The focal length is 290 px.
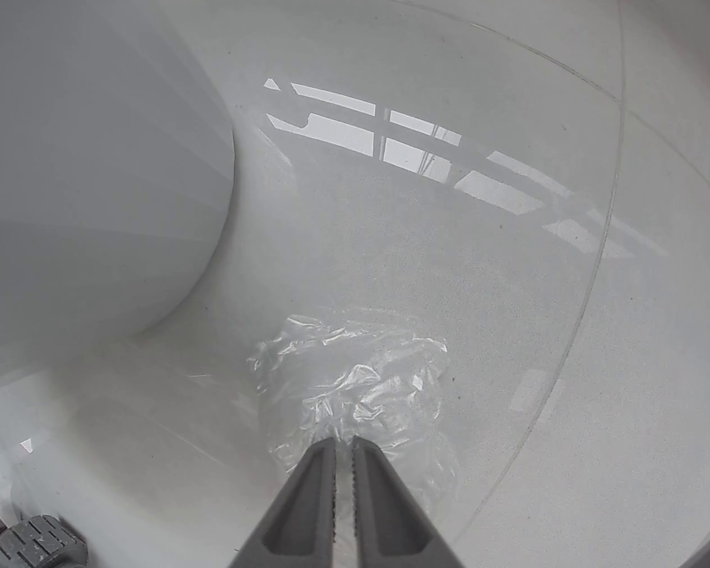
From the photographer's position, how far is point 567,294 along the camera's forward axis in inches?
5.69

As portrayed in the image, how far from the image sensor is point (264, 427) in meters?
0.15

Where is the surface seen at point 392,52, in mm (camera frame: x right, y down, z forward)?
(23, -132, 140)

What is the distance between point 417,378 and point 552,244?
0.10 metres

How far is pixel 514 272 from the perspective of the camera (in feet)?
0.48

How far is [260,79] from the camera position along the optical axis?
0.472ft

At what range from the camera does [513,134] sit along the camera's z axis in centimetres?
14.1

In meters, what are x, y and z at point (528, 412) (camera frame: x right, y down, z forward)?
(0.103, 0.074, 0.148)

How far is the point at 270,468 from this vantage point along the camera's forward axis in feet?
0.50

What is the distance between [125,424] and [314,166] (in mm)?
212

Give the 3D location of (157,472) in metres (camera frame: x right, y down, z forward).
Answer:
(-0.138, 0.133, 0.155)

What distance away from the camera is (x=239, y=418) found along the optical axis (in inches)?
6.02

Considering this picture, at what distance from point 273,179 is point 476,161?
4.26 inches

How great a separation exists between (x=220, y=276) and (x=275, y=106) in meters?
0.10

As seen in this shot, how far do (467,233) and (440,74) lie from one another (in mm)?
92

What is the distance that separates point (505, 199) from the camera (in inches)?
5.64

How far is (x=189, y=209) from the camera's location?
10.9cm

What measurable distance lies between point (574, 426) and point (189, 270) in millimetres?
241
